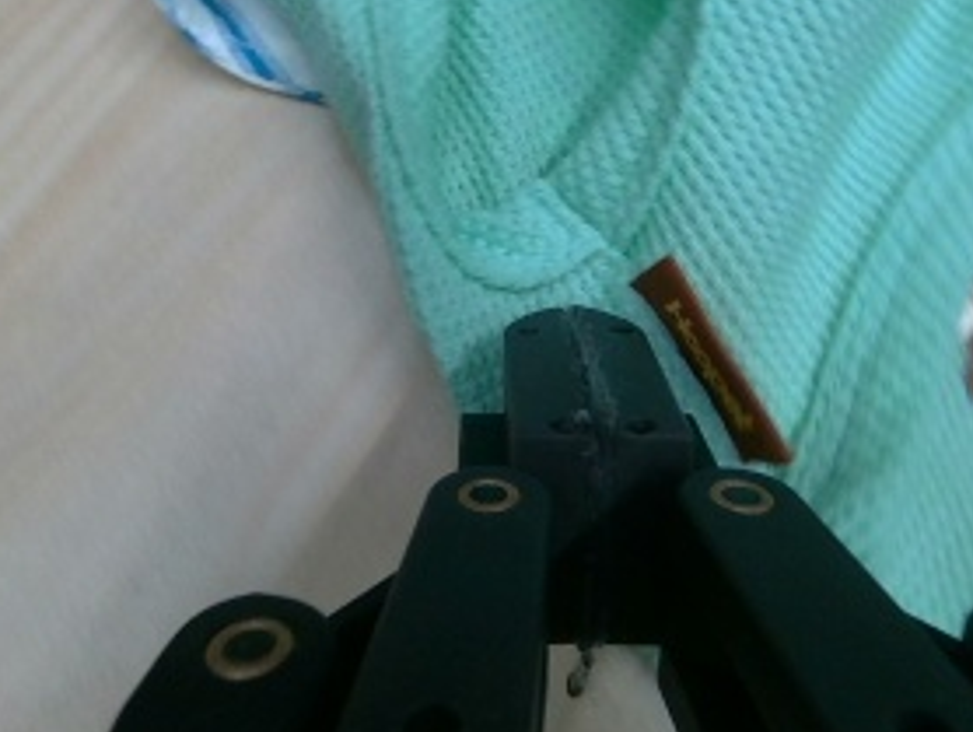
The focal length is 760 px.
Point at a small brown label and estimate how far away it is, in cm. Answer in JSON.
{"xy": [663, 281], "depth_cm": 9.8}
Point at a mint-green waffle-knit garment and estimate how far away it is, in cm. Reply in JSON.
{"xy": [873, 106], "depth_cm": 10.8}
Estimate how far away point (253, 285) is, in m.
0.120
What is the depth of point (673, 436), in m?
0.076
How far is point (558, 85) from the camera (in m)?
0.110
